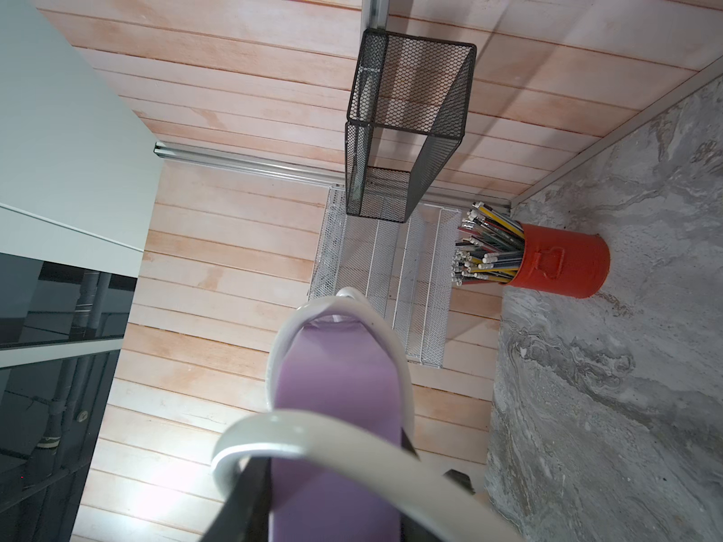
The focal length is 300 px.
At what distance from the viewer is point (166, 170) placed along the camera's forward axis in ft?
2.610

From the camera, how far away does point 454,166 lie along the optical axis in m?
0.675

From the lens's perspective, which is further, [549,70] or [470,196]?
[470,196]

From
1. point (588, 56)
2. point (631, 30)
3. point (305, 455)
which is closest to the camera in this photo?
point (305, 455)

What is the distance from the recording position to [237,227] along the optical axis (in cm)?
78.1

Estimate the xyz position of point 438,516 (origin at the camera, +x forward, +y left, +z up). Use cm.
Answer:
(6.3, -1.5, -4.6)

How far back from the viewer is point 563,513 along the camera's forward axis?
459mm

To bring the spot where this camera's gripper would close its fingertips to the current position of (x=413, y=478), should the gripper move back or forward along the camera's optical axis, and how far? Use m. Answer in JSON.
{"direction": "back", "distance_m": 0.028}

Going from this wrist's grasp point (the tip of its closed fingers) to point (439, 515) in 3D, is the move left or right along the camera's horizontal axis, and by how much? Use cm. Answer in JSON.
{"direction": "right", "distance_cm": 2.3}

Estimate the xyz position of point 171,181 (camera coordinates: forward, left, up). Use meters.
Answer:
(0.793, 0.526, 0.232)

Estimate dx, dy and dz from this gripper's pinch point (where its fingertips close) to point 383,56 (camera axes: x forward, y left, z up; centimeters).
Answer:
(25.3, -3.2, 28.0)

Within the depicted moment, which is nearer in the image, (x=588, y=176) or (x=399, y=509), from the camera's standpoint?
(x=399, y=509)

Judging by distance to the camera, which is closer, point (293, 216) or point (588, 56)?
point (588, 56)

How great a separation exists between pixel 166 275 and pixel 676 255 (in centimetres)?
95.5

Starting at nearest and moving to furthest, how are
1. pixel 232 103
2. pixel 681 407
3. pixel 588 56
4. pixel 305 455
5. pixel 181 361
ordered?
pixel 305 455
pixel 681 407
pixel 588 56
pixel 232 103
pixel 181 361

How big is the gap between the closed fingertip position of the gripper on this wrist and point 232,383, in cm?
75.2

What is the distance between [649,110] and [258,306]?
2.543 ft

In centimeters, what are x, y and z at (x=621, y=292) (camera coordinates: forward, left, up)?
(42.2, -33.3, -2.6)

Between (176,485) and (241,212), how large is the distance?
0.654 meters

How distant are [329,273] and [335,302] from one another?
0.582 m

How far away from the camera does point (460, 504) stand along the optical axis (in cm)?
6.4

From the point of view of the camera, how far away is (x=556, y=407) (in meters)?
0.506

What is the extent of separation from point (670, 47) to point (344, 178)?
562 mm

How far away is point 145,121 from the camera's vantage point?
0.698 m

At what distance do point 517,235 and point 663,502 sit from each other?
0.304 meters

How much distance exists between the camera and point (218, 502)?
2.331ft

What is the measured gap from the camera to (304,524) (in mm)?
73
